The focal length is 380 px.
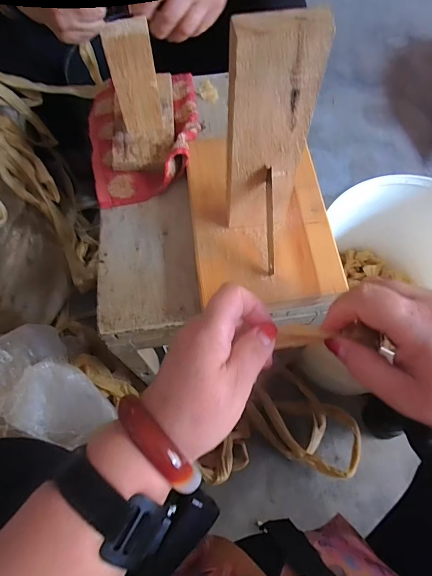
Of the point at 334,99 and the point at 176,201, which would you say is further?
the point at 334,99

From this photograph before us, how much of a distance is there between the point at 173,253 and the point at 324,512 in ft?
2.005

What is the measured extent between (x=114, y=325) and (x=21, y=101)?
503mm

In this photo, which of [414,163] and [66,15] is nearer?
[66,15]

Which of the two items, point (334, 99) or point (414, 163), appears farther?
point (334, 99)

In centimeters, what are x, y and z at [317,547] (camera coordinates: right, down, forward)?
(9.0, 23.0, 33.4)

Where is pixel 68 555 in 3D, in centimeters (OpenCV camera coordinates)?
(-7.4, 13.4, 18.9)

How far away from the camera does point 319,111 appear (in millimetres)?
1157

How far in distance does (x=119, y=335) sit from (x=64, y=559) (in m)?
0.206

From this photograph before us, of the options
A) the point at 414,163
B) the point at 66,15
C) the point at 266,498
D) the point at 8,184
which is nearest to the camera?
the point at 66,15

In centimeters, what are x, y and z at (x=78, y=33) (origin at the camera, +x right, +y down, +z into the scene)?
(-16.3, -30.1, 44.5)

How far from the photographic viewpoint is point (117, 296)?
1.254 feet

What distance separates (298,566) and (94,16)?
0.592 m

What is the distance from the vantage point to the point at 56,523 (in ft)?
0.645

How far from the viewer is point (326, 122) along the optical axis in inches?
44.45

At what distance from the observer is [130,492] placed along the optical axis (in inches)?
8.17

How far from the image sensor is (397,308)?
22.0 centimetres

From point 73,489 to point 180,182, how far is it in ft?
1.092

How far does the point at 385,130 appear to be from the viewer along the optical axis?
109.1 centimetres

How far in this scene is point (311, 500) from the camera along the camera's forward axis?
28.28 inches

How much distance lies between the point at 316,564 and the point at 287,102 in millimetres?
360

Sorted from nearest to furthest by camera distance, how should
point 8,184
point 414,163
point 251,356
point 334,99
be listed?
point 251,356, point 8,184, point 414,163, point 334,99

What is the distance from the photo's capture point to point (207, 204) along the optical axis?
0.399m
